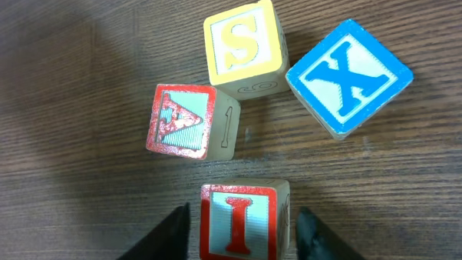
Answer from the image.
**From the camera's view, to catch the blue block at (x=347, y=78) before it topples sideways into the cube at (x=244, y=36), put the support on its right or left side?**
left

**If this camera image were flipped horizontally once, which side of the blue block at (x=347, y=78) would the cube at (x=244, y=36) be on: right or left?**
right

